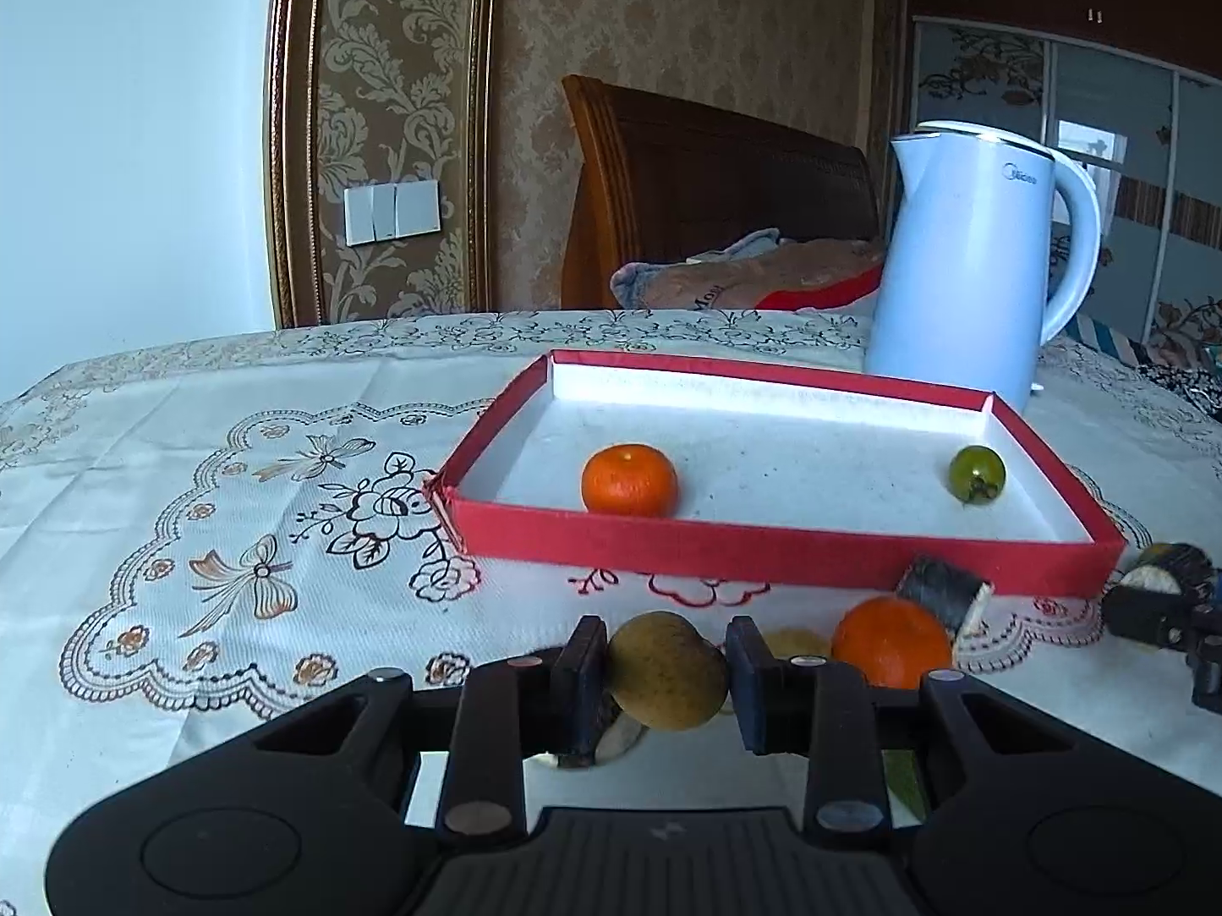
Is the brownish-yellow fruit @ 664,675 narrow enough to fit in a gripper that opens to 5 cm? Yes.
Using the white electric kettle @ 965,312 as the anchor, say whether the tangerine @ 627,479 is right or left of it in the image. Left.
Compared to the brownish-yellow fruit @ 664,675, does the white electric kettle @ 965,312 lie to the left or the right in this wrist-camera image? Right.
which way does the white electric kettle @ 965,312 move in the image to get to the brownish-yellow fruit @ 664,675, up or down? Down.
Which way in the image, up or down, should the robot move the tangerine @ 627,479 to put it at the brownish-yellow fruit @ 664,675? Down.
Tell me: is the white electric kettle @ 965,312 closer to or farther from the camera than the tangerine @ 627,479? Farther.
Seen from the camera, does the brownish-yellow fruit @ 664,675 appear closer or farther than the tangerine @ 627,479? Closer.
